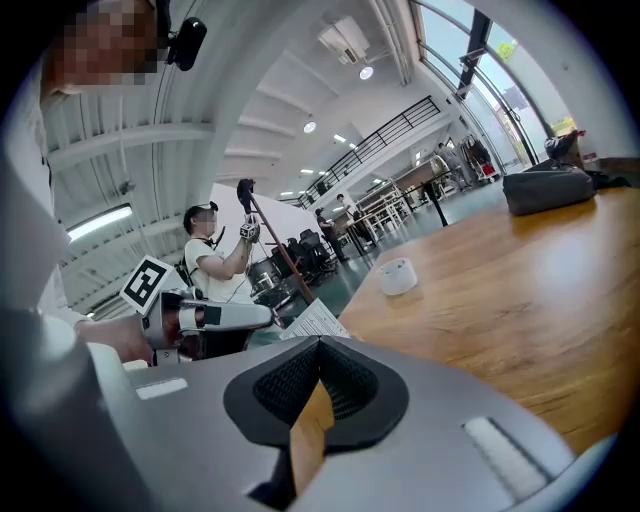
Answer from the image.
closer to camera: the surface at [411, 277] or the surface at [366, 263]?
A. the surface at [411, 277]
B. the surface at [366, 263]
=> A
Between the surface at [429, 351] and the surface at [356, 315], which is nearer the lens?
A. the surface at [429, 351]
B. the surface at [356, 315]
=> A
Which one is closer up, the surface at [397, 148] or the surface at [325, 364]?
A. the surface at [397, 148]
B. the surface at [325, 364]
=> B
